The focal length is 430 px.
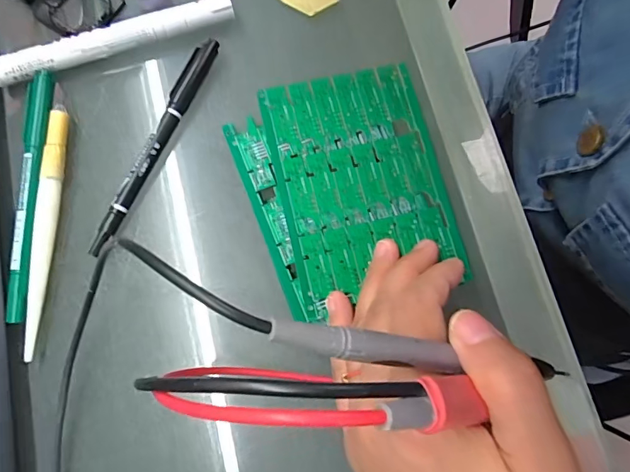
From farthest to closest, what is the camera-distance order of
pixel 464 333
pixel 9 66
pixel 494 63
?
pixel 494 63
pixel 9 66
pixel 464 333

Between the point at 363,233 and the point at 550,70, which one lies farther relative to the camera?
the point at 550,70

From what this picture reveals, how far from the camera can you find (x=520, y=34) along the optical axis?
572 mm

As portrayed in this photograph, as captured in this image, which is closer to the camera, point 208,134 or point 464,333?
point 464,333

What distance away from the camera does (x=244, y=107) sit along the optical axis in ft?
0.842

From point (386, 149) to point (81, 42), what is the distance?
185 mm

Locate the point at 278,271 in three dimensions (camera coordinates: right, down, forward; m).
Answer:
(-0.019, 0.019, 0.225)

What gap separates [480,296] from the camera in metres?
0.250

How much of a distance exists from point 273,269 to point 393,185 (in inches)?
3.10

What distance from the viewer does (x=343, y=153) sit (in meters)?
0.238

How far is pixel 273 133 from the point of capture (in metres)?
0.240

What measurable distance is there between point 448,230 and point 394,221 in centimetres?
2.9

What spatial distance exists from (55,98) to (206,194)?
0.102 m

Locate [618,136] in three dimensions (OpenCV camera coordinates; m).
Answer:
(0.160, -0.053, 0.228)

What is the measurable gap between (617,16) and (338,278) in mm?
196

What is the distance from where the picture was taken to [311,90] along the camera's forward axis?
0.806 feet

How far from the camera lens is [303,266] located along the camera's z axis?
0.224m

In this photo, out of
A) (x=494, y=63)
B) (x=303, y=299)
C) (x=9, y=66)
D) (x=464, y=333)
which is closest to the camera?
(x=464, y=333)

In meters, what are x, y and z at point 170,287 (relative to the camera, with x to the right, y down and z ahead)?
(-0.078, 0.028, 0.234)

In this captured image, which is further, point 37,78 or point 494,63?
point 494,63

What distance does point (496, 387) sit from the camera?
0.437ft

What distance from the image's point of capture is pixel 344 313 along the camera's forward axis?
20.6 centimetres

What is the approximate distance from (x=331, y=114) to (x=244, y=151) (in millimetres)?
53
